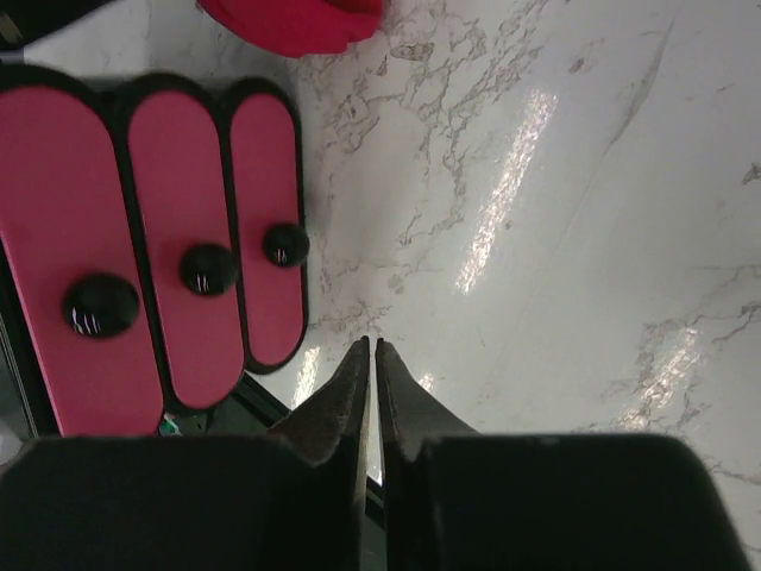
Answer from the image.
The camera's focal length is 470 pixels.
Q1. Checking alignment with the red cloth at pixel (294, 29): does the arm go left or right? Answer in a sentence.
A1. Relative to the end effector, the red cloth at pixel (294, 29) falls on the left.

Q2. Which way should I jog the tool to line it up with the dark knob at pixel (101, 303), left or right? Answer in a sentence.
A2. The lateral correction needed for the dark knob at pixel (101, 303) is to the left.

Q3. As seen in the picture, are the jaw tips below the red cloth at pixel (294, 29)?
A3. Yes.

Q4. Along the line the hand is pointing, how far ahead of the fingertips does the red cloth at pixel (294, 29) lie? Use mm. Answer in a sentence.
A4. The approach-axis offset between the TCP and the red cloth at pixel (294, 29) is 172mm.

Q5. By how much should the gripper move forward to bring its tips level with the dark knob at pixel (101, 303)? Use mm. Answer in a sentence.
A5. Counting only the direction the gripper points, the dark knob at pixel (101, 303) is ahead of the jaw tips by 45mm.

